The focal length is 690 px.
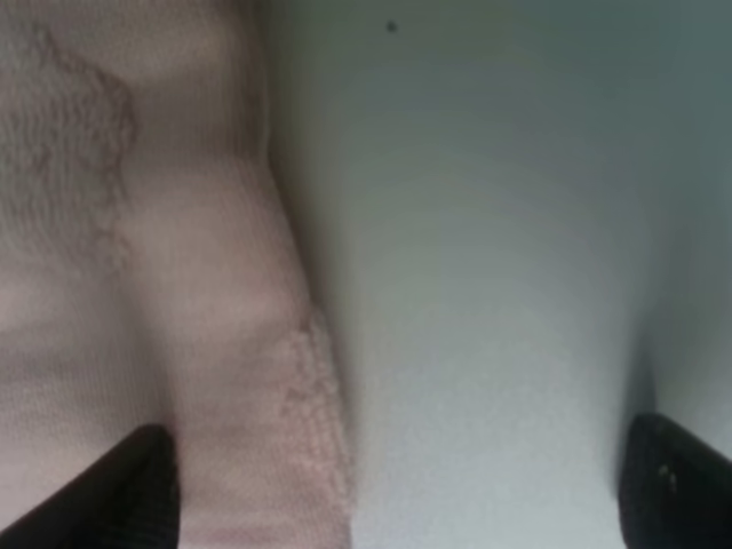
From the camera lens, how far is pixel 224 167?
110 millimetres

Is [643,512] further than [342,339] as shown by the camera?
No

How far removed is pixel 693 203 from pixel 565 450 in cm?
4.6

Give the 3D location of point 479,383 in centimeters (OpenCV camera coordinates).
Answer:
(2.0, 1.9, 12.1)

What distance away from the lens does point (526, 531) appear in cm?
12.6

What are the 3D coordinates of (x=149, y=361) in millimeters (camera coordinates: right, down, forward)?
(-38, 16, 124)

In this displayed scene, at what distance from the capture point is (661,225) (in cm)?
10.9

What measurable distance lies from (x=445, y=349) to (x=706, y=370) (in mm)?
42

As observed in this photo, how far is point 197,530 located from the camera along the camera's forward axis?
0.416ft

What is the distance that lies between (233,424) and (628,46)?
8.9 cm

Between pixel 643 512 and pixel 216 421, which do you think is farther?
pixel 216 421

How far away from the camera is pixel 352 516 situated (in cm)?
13.2

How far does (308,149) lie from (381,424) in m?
0.051

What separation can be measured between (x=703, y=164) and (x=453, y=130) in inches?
1.49

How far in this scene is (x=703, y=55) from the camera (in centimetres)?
10.2

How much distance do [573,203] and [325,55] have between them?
1.81 inches

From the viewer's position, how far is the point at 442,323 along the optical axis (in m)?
0.119

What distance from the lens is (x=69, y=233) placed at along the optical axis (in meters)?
0.117

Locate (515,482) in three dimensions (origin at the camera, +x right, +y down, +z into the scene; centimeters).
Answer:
(2.7, 3.7, 12.4)

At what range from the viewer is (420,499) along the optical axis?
128 mm
